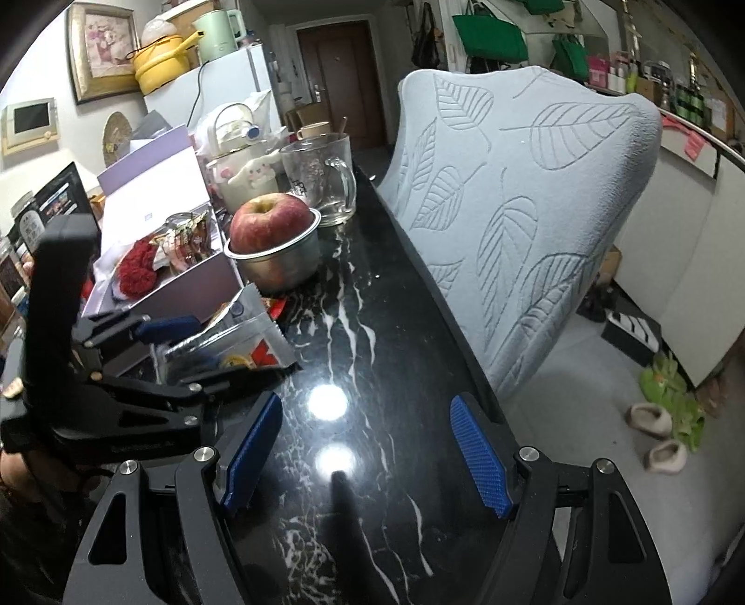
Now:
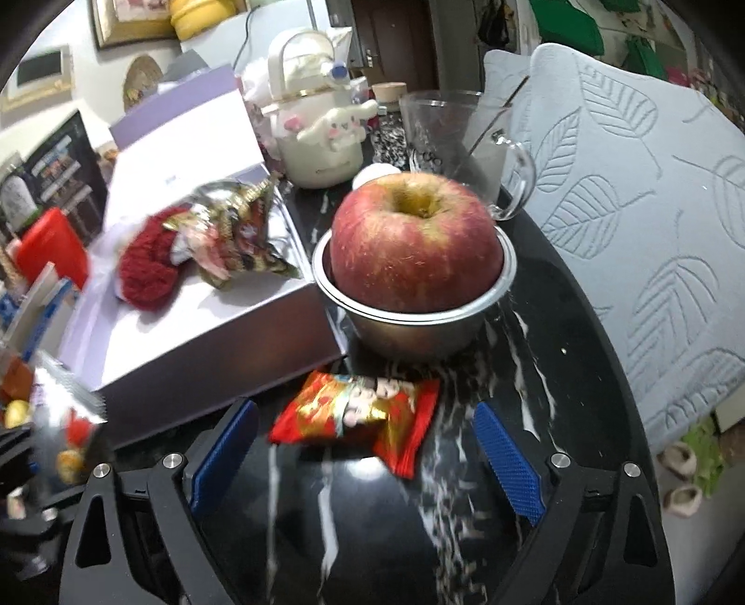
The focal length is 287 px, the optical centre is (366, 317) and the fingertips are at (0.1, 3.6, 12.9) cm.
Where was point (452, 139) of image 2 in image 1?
[311, 170]
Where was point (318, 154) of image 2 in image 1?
[243, 192]
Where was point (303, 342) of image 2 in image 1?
[220, 287]
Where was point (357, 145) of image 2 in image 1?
[270, 181]
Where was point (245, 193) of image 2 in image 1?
[195, 219]
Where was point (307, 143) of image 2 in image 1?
[234, 185]
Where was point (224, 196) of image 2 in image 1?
[183, 222]
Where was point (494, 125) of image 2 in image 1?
[331, 155]
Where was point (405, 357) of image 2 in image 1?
[271, 286]
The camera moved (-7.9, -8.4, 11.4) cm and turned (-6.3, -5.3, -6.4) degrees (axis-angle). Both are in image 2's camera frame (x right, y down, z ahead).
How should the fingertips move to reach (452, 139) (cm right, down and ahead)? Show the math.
Same point in image 1: (311, 170)
Lens distortion: too large to triangulate
Estimated depth ≈ 15.5 cm
Right of the camera ≈ 5.6 cm
Down from the camera ≈ -11.6 cm
From the fingertips = (right, down, depth) - fingertips = (5.6, -11.6, 15.5) - (0.1, 3.6, 12.9) = (5.5, -15.2, 2.6) cm
Between the fingers? no
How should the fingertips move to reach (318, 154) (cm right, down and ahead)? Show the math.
Same point in image 1: (243, 192)
Lens distortion: too large to triangulate
Estimated depth ≈ 25.8 cm
Right of the camera ≈ -5.0 cm
Down from the camera ≈ -16.8 cm
From the fingertips = (right, down, depth) - fingertips = (-5.0, -16.8, 25.8) - (0.1, 3.6, 12.9) = (-5.1, -20.4, 12.9) cm
Between the fingers? no
